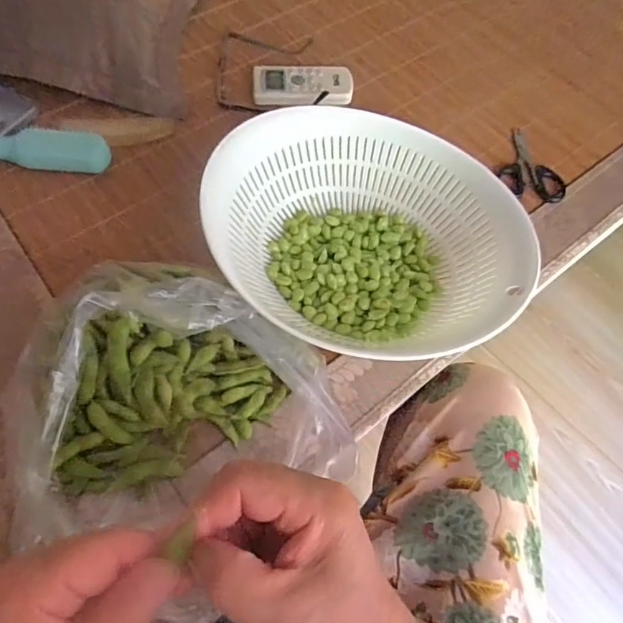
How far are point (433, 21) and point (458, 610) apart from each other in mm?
769

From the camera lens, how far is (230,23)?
27.62 inches

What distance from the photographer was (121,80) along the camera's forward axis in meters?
0.58

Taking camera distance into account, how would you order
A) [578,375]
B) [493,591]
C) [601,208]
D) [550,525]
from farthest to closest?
[578,375]
[550,525]
[601,208]
[493,591]

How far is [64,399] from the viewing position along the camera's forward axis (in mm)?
355

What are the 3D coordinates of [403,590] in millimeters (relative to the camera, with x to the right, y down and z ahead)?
(77, 234, 410)

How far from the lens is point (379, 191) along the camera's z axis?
1.692ft

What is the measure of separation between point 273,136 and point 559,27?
54.1cm

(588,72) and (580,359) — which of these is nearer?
(588,72)

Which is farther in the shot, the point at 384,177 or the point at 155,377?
the point at 384,177

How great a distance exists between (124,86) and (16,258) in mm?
249

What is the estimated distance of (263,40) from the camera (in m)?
0.70

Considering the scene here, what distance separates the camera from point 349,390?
1.458 feet

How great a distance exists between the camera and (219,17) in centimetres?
70.3

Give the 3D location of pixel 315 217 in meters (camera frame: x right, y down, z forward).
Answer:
(0.004, -0.100, 0.519)

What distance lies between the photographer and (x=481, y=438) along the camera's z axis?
17.12 inches

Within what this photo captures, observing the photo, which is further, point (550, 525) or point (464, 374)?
point (550, 525)

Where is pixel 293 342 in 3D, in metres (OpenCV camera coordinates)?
(-0.016, 0.027, 0.416)

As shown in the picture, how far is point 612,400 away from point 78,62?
1.12 meters

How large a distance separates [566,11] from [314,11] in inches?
15.03

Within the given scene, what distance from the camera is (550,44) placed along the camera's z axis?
28.21 inches

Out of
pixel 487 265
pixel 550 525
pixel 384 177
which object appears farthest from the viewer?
pixel 550 525

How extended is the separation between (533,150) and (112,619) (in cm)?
63.1
